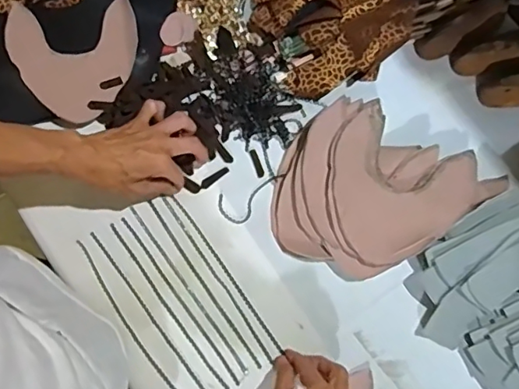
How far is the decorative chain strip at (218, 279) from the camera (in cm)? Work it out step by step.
Edge pixels: (186, 181), (281, 355)
True size ≈ 24.3 cm
Size in the image = √((281 − 186)² + (355 − 181)²) = 198 px
Focal length ≈ 530 px
Distance = focal length × true size ÷ size in the image = 530 × 24.3 ÷ 198 = 65.0 cm
